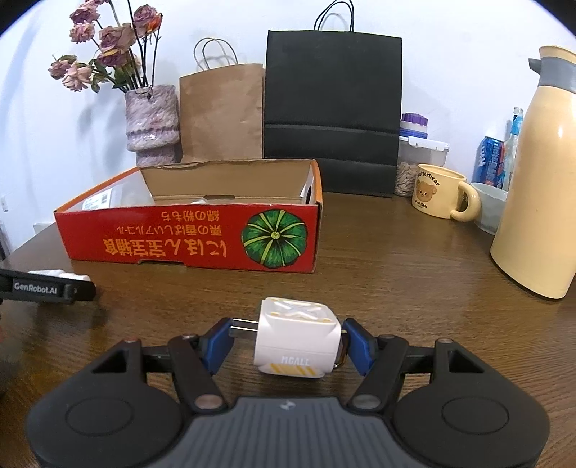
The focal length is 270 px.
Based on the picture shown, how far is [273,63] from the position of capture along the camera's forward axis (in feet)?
1.299

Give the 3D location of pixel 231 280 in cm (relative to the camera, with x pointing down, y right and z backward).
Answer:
(2.0, -5.4, -24.8)

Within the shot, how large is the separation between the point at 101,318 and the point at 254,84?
0.508 m

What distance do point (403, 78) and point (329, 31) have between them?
20.9 centimetres

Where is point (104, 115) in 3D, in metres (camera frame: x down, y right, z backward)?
(-0.434, -0.556, -0.570)

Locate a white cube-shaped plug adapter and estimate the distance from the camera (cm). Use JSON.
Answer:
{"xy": [297, 340], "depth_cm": 11.7}

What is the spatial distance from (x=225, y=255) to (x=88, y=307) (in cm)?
15.0

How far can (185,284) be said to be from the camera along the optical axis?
0.788ft

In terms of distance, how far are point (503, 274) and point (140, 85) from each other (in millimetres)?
770

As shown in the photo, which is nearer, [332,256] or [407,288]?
[407,288]

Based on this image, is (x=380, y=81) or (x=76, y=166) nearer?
(x=380, y=81)

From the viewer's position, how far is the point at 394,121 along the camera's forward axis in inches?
16.28

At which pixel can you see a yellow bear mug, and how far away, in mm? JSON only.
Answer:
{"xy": [441, 193], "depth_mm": 388}

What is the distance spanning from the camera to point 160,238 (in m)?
0.246

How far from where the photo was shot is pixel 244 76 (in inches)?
17.99

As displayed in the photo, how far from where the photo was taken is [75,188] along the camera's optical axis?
27.87 inches

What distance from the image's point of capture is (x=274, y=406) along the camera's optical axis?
0.178 ft

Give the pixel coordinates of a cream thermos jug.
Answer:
(544,180)

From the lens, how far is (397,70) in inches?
14.27
